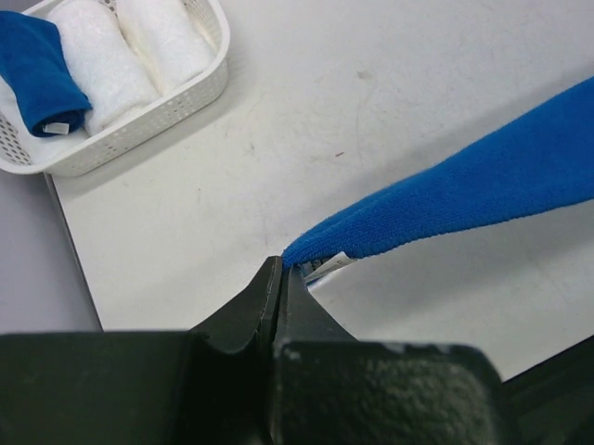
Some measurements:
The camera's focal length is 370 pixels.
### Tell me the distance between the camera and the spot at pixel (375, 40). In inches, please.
I'd say 21.3 inches.

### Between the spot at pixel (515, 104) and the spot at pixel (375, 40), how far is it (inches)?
Straight line: 8.6 inches.

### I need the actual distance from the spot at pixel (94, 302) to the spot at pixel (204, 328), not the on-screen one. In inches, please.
Close to 19.2 inches.

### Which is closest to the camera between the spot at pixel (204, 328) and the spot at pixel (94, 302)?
The spot at pixel (204, 328) is in front.

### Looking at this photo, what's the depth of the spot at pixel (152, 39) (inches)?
The depth is 20.0 inches.

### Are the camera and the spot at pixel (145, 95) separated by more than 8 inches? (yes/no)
Yes

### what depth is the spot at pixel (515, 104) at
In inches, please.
Around 19.7 inches.

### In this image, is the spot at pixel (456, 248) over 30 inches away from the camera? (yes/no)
No

